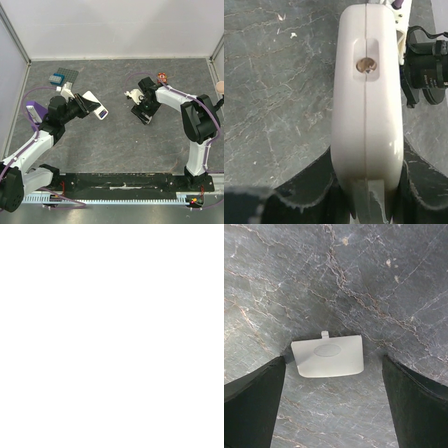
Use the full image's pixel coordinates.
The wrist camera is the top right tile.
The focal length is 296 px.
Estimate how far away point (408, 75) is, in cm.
34.9
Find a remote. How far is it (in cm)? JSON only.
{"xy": [367, 97], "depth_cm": 7.0}
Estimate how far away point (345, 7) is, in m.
0.449
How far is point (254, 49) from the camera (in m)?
0.308
